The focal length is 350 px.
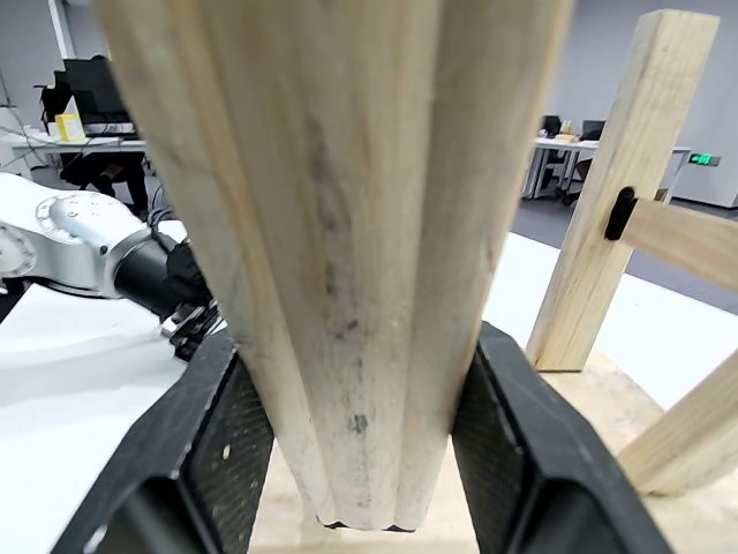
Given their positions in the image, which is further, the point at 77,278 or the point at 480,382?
the point at 77,278

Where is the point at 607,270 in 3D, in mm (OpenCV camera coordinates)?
(163, -19, 236)

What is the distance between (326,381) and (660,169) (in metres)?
0.244

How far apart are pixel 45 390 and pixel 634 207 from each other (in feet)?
1.350

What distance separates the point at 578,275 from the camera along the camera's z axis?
238 millimetres

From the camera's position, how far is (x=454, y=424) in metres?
0.078

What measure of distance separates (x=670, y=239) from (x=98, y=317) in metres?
0.449

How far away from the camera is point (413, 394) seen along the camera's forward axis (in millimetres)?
67

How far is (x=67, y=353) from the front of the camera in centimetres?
29.3

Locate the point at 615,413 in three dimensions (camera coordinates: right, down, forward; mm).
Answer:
(176, 80, 247)

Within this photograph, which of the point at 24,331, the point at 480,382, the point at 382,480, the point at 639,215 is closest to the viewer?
the point at 480,382

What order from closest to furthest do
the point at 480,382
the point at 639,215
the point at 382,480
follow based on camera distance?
the point at 480,382 → the point at 382,480 → the point at 639,215

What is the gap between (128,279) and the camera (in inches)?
9.62

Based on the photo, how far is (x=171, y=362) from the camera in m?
0.288

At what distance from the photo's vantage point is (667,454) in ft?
0.515

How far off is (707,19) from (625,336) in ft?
0.847

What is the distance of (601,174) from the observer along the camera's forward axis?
0.211m

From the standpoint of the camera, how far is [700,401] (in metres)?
0.143

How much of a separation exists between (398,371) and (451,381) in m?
0.012

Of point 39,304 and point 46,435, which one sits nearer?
point 46,435

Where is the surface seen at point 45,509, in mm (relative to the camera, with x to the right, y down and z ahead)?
(-166, 109, 179)

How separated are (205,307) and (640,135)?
0.941 ft

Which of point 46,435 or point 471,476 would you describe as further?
point 46,435
